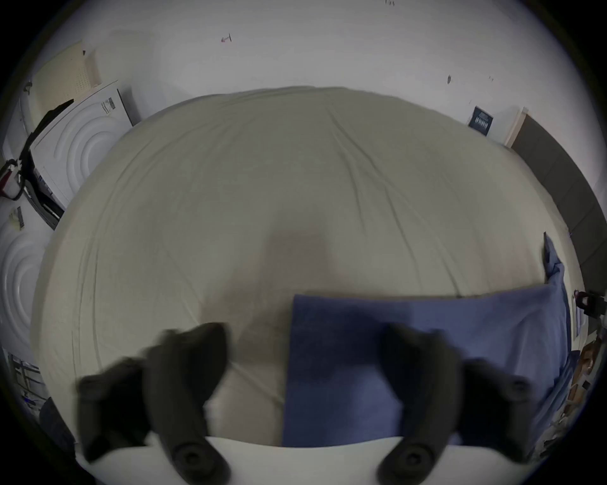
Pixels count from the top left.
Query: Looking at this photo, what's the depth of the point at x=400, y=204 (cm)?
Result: Around 16.7 centimeters.
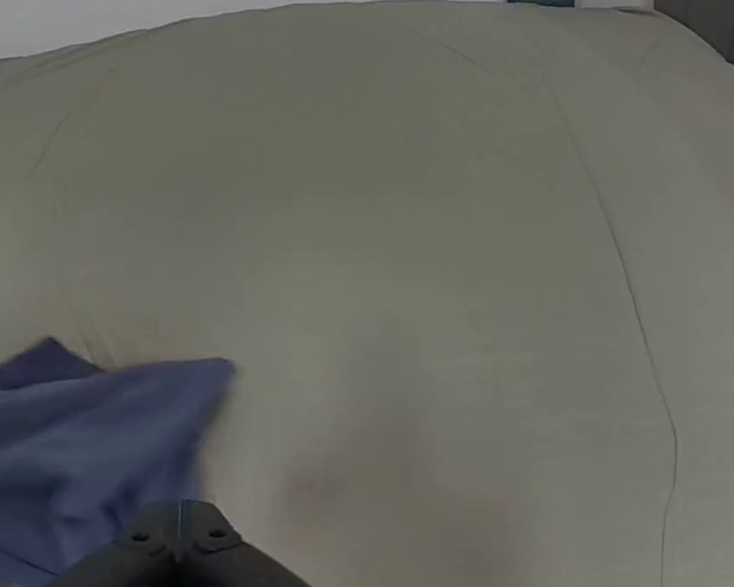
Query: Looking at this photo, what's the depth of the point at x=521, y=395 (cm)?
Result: Around 31.6 centimeters.
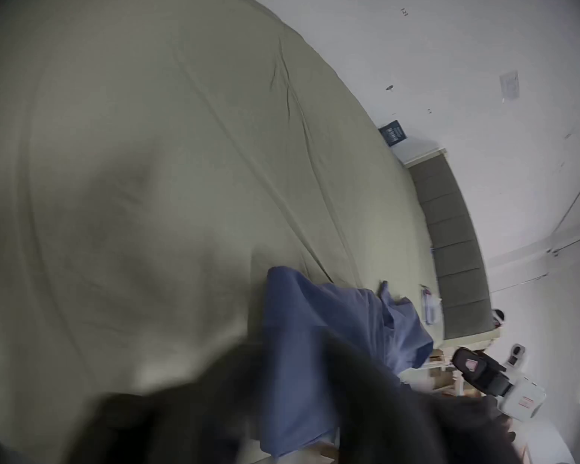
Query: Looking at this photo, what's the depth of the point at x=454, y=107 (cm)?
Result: Around 87.1 centimeters.
